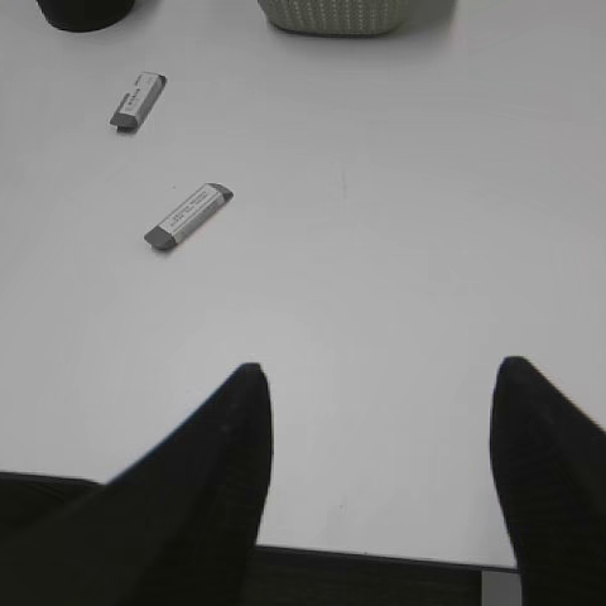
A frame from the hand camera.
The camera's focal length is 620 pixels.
To face the pen holder at (321, 18) head-on, the hand should translate 4.1 cm to the left and 5.8 cm up.
In the pointing direction, the distance still to close between the jaws and the pen holder at (321, 18) is 43.8 cm.
Laterally, the eraser at (212, 196) lies away from the gripper tips by 10.9 cm to the left.
The approach depth from the fingertips to the eraser at (212, 196) is about 30.3 cm.
